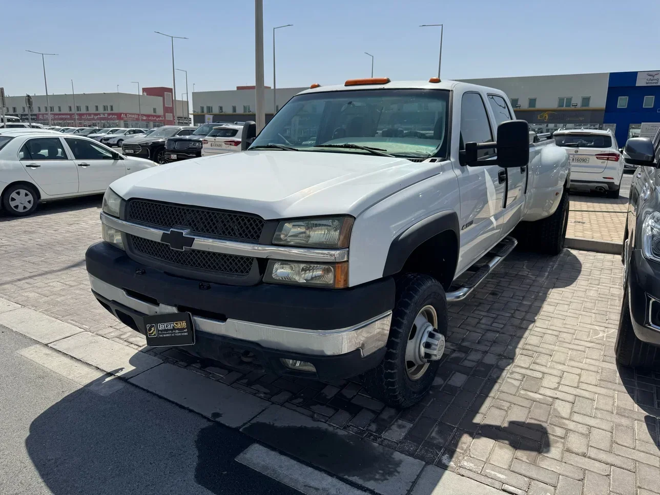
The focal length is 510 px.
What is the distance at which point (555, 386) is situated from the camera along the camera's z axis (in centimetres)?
354

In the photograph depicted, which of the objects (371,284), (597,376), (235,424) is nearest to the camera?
(371,284)

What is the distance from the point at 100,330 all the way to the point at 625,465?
13.2 feet

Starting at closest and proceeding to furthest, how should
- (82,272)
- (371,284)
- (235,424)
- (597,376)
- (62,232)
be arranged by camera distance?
(371,284)
(235,424)
(597,376)
(82,272)
(62,232)

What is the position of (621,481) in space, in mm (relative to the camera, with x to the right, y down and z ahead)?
(1484, 1191, 2588)

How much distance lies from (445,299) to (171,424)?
1.89 metres

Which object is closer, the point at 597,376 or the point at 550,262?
the point at 597,376

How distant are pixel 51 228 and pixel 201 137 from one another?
10.3 metres

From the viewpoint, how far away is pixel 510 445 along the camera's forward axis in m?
2.87

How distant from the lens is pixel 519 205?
5.26m

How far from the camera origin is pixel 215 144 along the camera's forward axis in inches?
622

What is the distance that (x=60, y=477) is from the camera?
2598 mm

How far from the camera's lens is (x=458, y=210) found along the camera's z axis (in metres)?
3.48

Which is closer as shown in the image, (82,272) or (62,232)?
(82,272)

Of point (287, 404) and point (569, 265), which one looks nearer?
point (287, 404)

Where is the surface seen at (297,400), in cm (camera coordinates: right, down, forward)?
(-22, 101, 336)

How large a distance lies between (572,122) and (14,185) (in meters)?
47.3

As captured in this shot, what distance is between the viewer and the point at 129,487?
2537 millimetres

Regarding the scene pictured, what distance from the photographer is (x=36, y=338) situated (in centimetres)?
428

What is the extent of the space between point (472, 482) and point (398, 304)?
0.98 meters

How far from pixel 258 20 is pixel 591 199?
9307 mm

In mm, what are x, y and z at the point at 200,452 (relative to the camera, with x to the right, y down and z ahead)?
(-721, 1136, 2820)

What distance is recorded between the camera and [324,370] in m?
2.51
